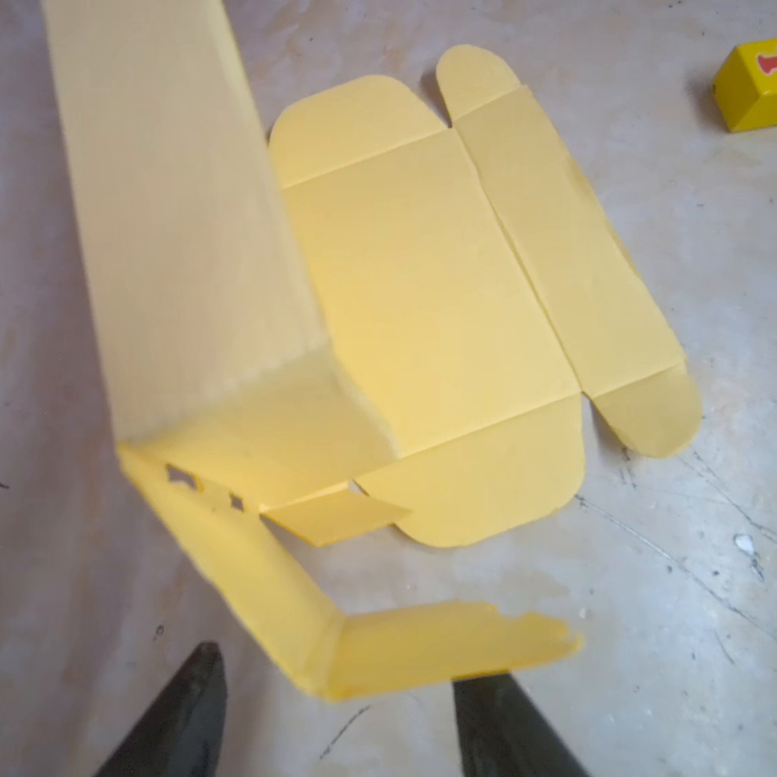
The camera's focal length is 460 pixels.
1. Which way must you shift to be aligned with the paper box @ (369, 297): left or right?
The side of the gripper that the paper box @ (369, 297) is on is the right.
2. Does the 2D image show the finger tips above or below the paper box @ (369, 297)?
In the 2D image, the finger tips are below the paper box @ (369, 297).
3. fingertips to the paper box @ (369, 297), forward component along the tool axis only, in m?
Along the tool axis, the paper box @ (369, 297) sits beyond the tool tip by 0.14 m.
